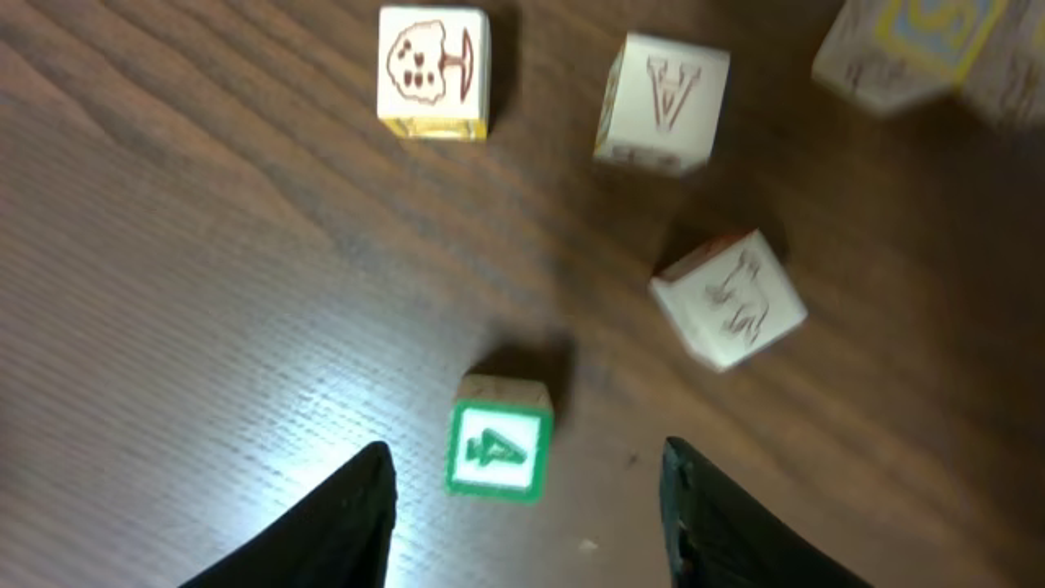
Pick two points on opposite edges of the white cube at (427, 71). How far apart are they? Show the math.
True span ≈ 3.1 cm
Opposite edges: (377, 70), (488, 74)
Span in pixels = √((488 − 377)² + (74 − 70)²) = 111 px
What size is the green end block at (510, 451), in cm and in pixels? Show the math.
True span ≈ 2.9 cm
Opposite edges: (449, 445), (546, 456)
Span in pixels = √((546 − 449)² + (456 − 445)²) = 98 px
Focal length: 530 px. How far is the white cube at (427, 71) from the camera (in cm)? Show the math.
Distance = focal length × true span / span in pixels = 530 × 3.1 / 111 = 14.8 cm
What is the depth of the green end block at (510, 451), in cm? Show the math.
Distance = focal length × true span / span in pixels = 530 × 2.9 / 98 = 15.7 cm
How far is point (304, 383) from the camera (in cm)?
18.5
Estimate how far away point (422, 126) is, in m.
0.161
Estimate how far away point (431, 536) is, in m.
0.190
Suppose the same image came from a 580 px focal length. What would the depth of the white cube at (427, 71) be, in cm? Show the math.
Distance = focal length × true span / span in pixels = 580 × 3.1 / 111 = 16.2 cm
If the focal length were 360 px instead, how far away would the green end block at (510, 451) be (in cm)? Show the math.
Distance = focal length × true span / span in pixels = 360 × 2.9 / 98 = 10.7 cm
